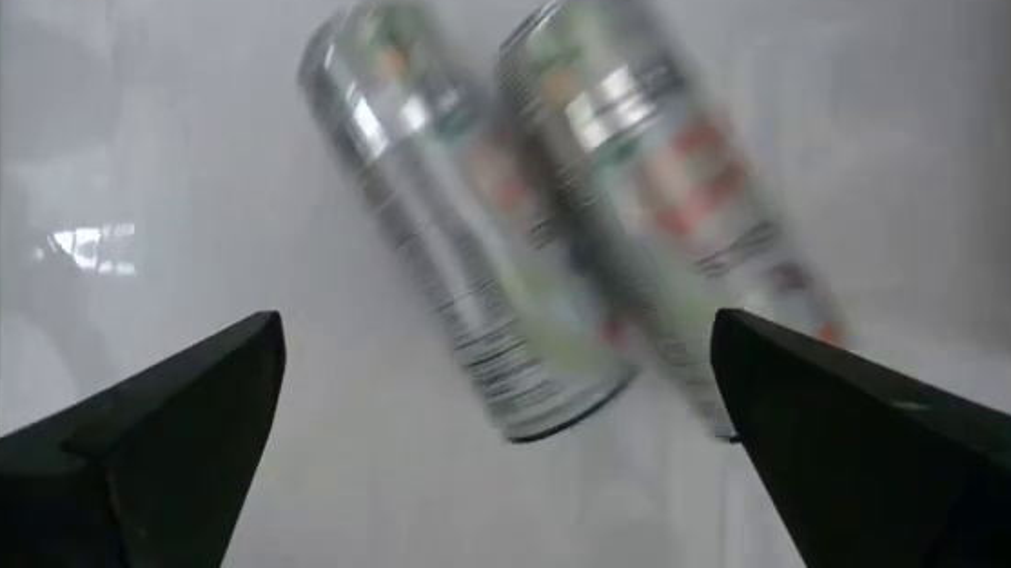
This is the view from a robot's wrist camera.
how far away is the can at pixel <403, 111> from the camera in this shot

18.9 centimetres

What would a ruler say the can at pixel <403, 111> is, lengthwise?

15.7 centimetres

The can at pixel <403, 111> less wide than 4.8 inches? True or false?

true

